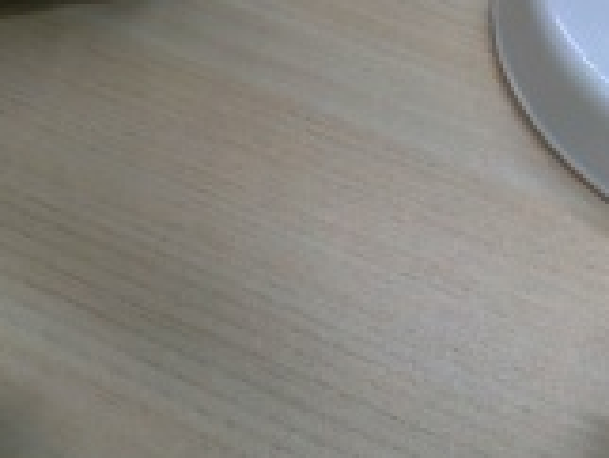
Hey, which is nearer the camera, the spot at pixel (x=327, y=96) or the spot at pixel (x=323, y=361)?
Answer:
the spot at pixel (x=323, y=361)
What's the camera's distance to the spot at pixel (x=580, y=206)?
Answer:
12.6 cm
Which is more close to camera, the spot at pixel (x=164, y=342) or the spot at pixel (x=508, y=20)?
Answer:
the spot at pixel (x=164, y=342)
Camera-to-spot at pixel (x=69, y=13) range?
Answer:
13.8 cm
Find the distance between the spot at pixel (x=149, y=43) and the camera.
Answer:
13.6 cm
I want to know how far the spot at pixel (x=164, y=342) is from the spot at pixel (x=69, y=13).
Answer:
6.3 cm
